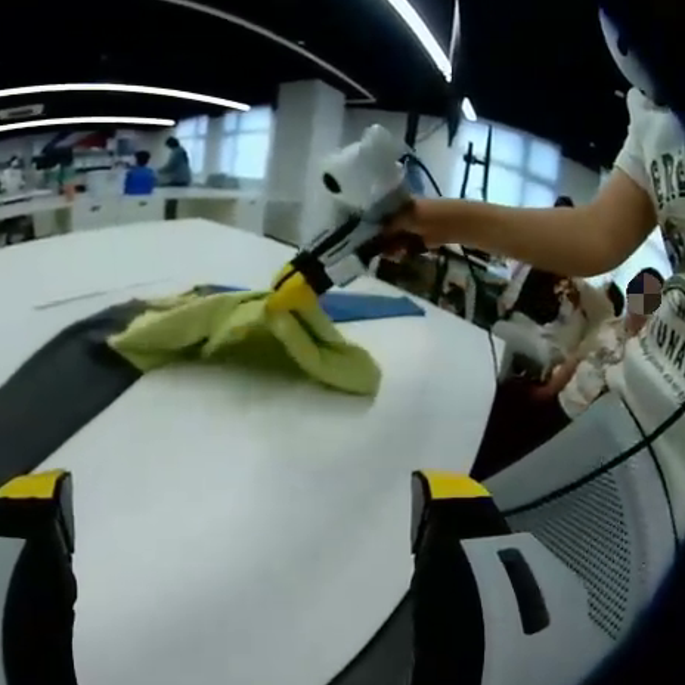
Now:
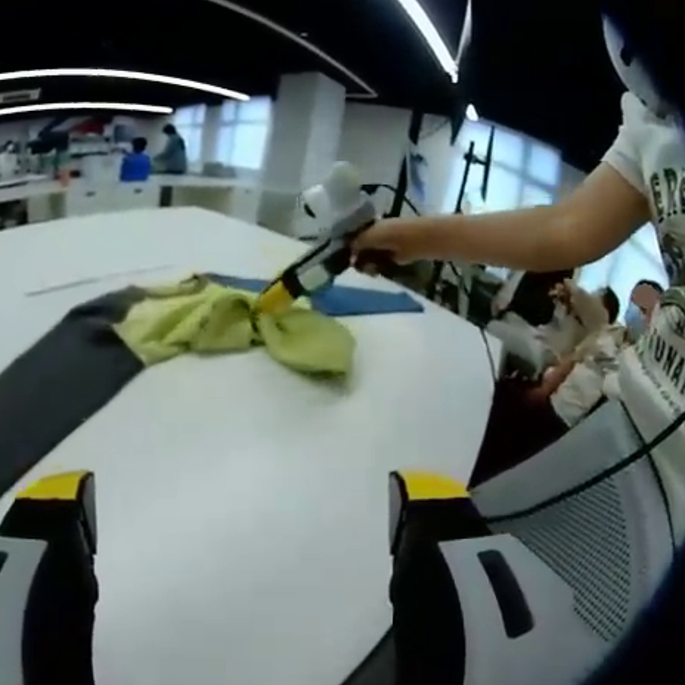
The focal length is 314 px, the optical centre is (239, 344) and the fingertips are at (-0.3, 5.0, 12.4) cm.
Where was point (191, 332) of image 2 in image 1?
[192, 340]
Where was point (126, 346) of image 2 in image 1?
[126, 356]
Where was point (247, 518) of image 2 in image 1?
[245, 520]
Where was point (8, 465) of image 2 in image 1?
[8, 469]
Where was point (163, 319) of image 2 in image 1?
[164, 329]
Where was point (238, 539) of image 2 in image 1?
[235, 540]
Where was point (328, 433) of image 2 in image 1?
[330, 436]
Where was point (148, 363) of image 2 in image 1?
[148, 372]
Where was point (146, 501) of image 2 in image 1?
[141, 503]
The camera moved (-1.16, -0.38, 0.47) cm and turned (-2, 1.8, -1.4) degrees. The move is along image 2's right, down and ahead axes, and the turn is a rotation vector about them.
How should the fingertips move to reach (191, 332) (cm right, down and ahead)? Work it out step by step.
Match in image 1: (192, 340)
Lens distortion: small
With the camera's turn undone = (192, 340) rotated by (2, -1.8, 1.4) degrees = (182, 328)
Parallax in x = 182 - 191 = -9 px, too small to triangulate
Depth by eye ≈ 34.2 cm
Right of the camera = (x - centre x) * depth / focal length = (191 - 239) * 34.2 / 314 = -5.2 cm
Down from the camera = (y - centre y) * depth / focal length = (332 - 344) * 34.2 / 314 = -1.3 cm
From the fingertips = (right, down, depth) - fingertips = (-5.2, -1.3, 34.2) - (-0.3, 5.0, 12.4) = (-4.9, -6.3, 21.8) cm
Between the fingers? no
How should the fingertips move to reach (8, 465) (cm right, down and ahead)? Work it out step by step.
Match in image 1: (8, 469)
Lens distortion: too large to triangulate
Depth by eye ≈ 18.1 cm
Right of the camera ≈ -18.0 cm
Down from the camera ≈ 9.4 cm
From the fingertips = (right, down, depth) - fingertips = (-18.0, 9.4, 18.1) - (-0.3, 5.0, 12.4) = (-17.7, 4.4, 5.7) cm
Between the fingers? no
